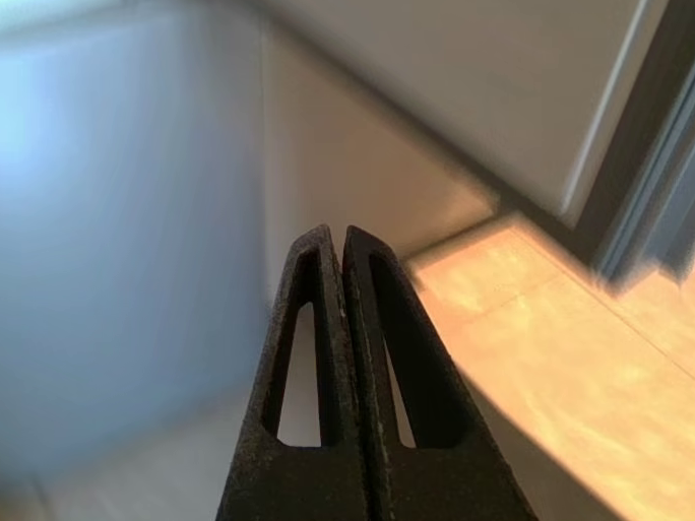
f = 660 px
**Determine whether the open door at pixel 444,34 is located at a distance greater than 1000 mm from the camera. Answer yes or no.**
no

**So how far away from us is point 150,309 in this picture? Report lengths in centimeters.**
101.1 cm

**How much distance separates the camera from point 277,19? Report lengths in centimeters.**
64.3 cm

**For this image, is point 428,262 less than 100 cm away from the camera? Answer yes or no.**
no

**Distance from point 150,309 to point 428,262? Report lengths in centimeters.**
78.3 cm

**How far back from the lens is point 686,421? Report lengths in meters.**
1.374 m

